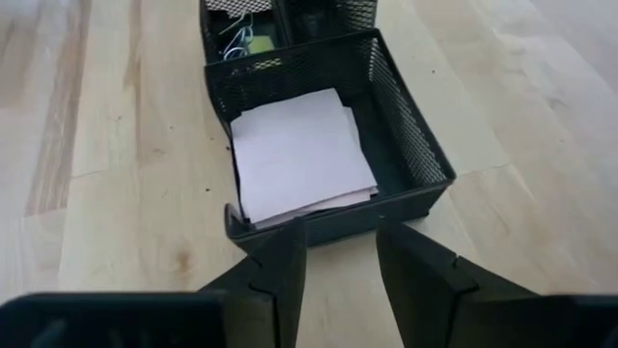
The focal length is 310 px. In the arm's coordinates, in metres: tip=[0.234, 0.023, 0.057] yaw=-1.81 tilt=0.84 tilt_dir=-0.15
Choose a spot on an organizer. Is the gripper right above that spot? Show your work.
Organizer: pixel (406, 126)
Going straight down, the gripper lands at: (341, 268)
Offset right in the picture ≈ 0.038 m
Offset up in the picture ≈ 0.071 m
Picture right, in the arm's axes = (cos(yaw), sin(yaw)) = (cos(-1.81), sin(-1.81)) = (-0.237, -0.972)
Picture up, in the arm's axes = (-sin(yaw), cos(yaw)) = (0.972, -0.237)
Move = offset right × picture right + offset up × picture up = 0.038 × (-0.237, -0.972) + 0.071 × (0.972, -0.237) = (0.060, -0.054) m
Target = tip + move = (0.234, 0.023) + (0.060, -0.054) = (0.294, -0.031) m
Length of the move = √(0.060² + (-0.054)²) = 0.081 m
Lined up (within 0.02 m)? 0.081 ≥ 0.02, so no
